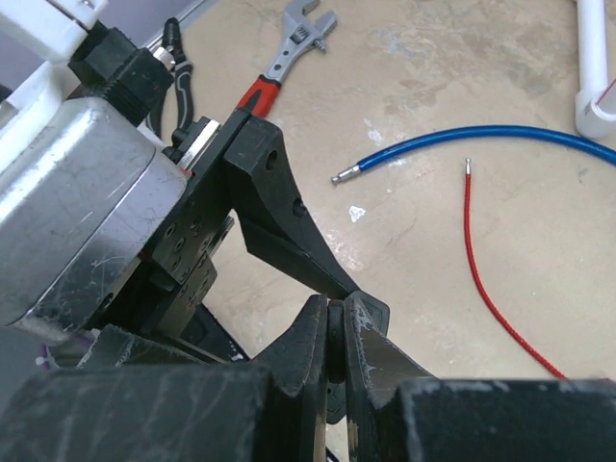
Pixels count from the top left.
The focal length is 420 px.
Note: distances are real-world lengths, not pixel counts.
Measured point to point, the spot at (530,239) and the spot at (409,42) are 26 cm apart.
The z-distance from the camera to the spot at (430,244) is 41 cm.
From the lens, the spot at (596,74) is about 40 cm away.
The spot at (142,275) lies at roughly 16 cm from the camera.
Of the pair the spot at (62,258) and the spot at (530,239), the one farther out is the spot at (530,239).
